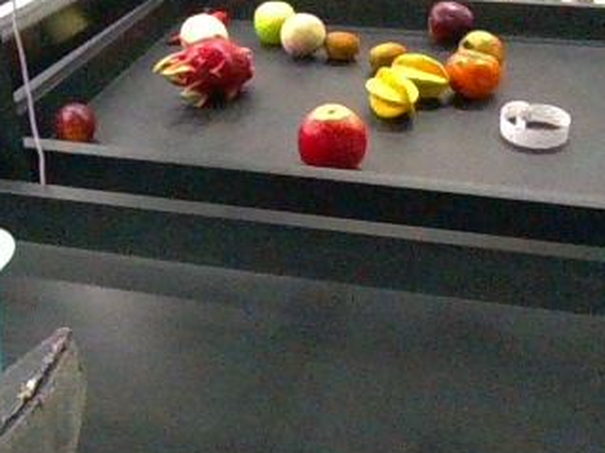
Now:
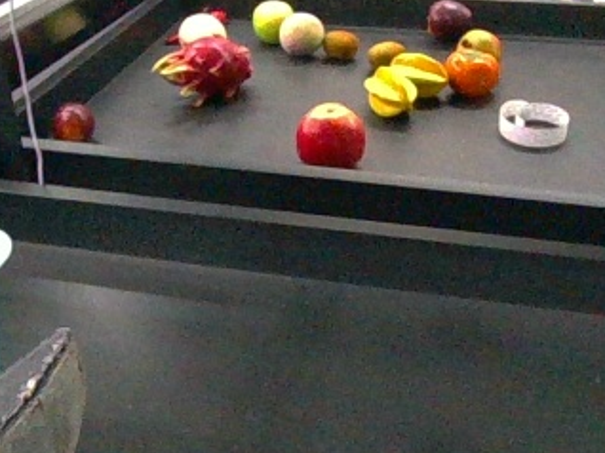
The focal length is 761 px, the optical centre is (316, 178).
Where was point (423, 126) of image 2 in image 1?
[424, 127]
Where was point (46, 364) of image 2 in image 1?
on the gripper
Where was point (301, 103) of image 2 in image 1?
[303, 104]
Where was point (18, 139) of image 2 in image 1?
[19, 139]
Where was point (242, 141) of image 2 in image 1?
[244, 142]
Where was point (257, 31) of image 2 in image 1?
[259, 32]
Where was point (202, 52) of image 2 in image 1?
[204, 52]
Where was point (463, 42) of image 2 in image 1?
[464, 44]
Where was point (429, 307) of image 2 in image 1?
[430, 308]
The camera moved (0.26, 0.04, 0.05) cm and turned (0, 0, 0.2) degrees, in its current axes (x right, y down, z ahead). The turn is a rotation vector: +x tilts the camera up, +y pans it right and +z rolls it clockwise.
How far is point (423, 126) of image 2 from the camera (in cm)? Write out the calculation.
Same point in image 1: (424, 127)
Lens distortion: small
Without the rotation = (424, 127) rotated by (0, 0, -0.2) degrees = (424, 127)
Shift in x = 424 - 423 = 1 px, too small to triangulate
Estimated depth ≈ 112.9 cm
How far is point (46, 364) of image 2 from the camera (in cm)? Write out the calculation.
Same point in image 1: it moves with the camera, so can't triangulate
Estimated depth ≈ 8.8 cm
